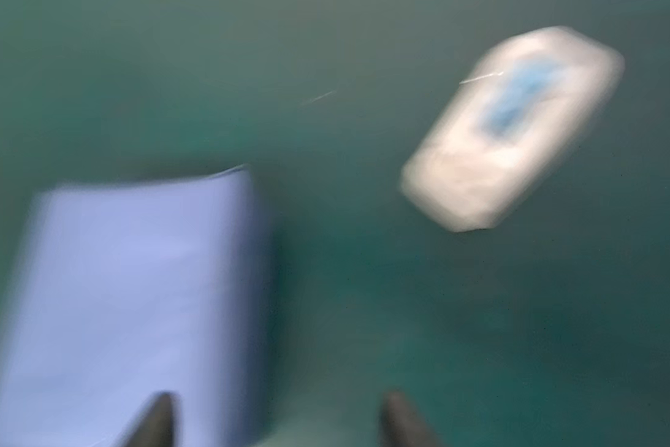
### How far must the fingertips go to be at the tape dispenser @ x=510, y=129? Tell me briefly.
The gap between the jaw tips and the tape dispenser @ x=510, y=129 is about 223 mm.

